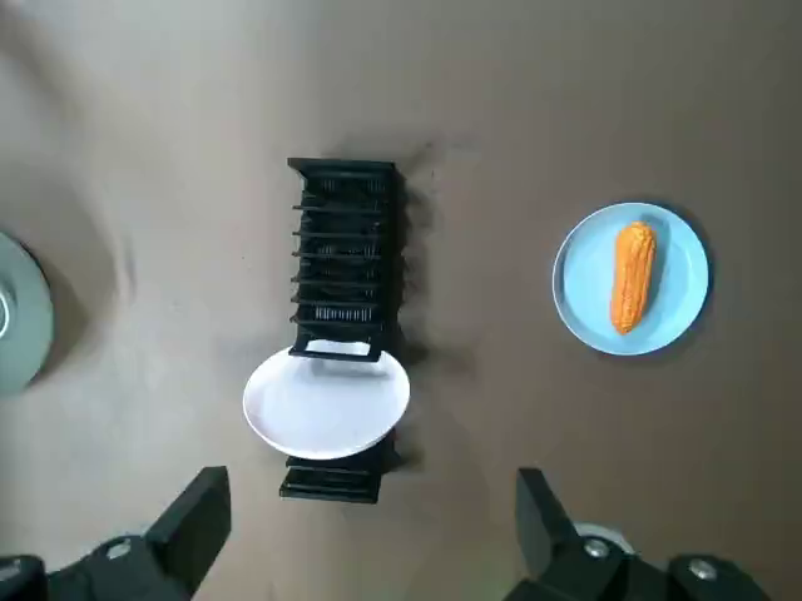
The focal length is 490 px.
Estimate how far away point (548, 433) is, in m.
0.63
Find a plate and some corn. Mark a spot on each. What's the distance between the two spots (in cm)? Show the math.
Plate: at (582, 307), depth ≈ 60.6 cm
Corn: at (629, 274), depth ≈ 56.0 cm
Offset across the image ≈ 5.5 cm
Depth offset = 60.6 - 56.0 = 4.6 cm
Distance = √(offset across the image² + depth offset²) = √(5.5² + 4.6²) = 7.2 cm
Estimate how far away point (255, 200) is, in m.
0.62
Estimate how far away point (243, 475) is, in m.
0.67
